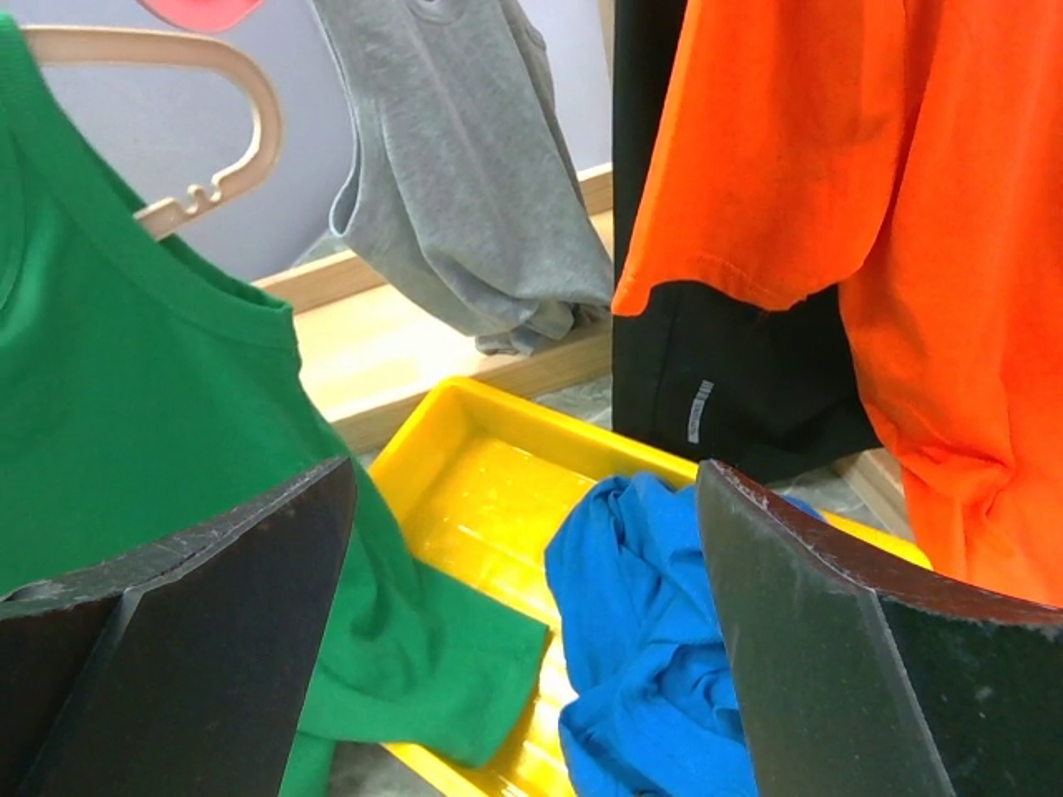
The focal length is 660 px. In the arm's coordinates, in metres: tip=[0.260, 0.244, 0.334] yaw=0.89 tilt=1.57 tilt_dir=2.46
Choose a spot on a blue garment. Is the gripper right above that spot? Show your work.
Blue garment: pixel (651, 726)
Spot straight below the gripper: (659, 745)
Error right in the picture ≈ -0.003 m
Error up in the picture ≈ 0.010 m
Picture right, in the arm's axes = (cos(yaw), sin(yaw)) = (cos(0.89), sin(0.89)) = (0.629, 0.777)
Picture up, in the arm's axes = (-sin(yaw), cos(yaw)) = (-0.777, 0.629)
Move = error right × picture right + error up × picture up = -0.003 × (0.629, 0.777) + 0.010 × (-0.777, 0.629) = (-0.010, 0.004) m
New position = tip + move = (0.260, 0.244) + (-0.010, 0.004) = (0.250, 0.248) m
Distance to move = √((-0.010)² + 0.004²) = 0.011 m
Lined up (within 0.02 m)? 0.011 < 0.02, so yes
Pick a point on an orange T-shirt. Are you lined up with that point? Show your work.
Orange T-shirt: pixel (869, 145)
Spot straight below the gripper: (659, 745)
Error right in the picture ≈ 0.139 m
Error up in the picture ≈ 0.191 m
Picture right, in the arm's axes = (cos(yaw), sin(yaw)) = (cos(0.89), sin(0.89)) = (0.629, 0.777)
Picture up, in the arm's axes = (-sin(yaw), cos(yaw)) = (-0.777, 0.629)
Move = error right × picture right + error up × picture up = 0.139 × (0.629, 0.777) + 0.191 × (-0.777, 0.629) = (-0.061, 0.228) m
New position = tip + move = (0.260, 0.244) + (-0.061, 0.228) = (0.199, 0.472) m
Distance to move = √((-0.061)² + 0.228²) = 0.236 m
Lined up (within 0.02 m)? 0.236 ≥ 0.02, so no
